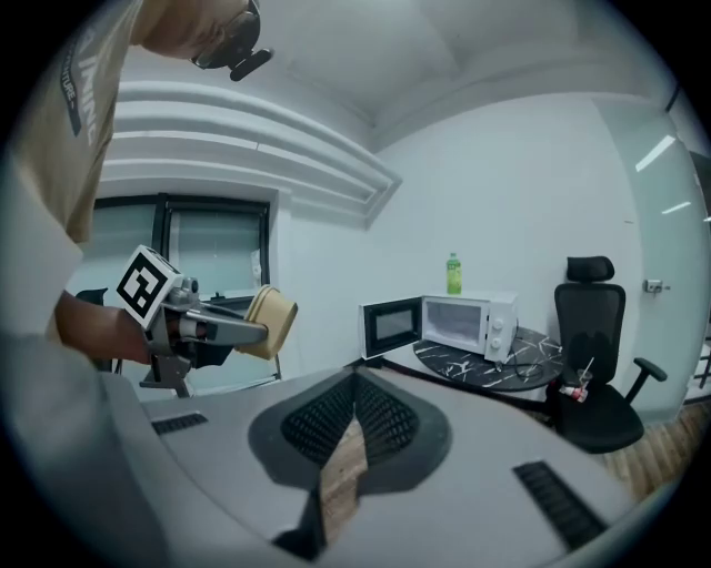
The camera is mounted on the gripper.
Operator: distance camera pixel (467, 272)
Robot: roughly 1153 millimeters
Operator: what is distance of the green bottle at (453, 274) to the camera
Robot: roughly 758 millimeters
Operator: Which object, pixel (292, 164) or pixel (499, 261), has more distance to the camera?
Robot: pixel (292, 164)
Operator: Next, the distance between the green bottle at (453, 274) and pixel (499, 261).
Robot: roughly 591 millimeters
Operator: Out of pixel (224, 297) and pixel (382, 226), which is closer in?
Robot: pixel (224, 297)
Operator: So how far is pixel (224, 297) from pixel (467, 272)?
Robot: roughly 1975 millimeters
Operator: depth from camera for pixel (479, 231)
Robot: roughly 1059 millimeters
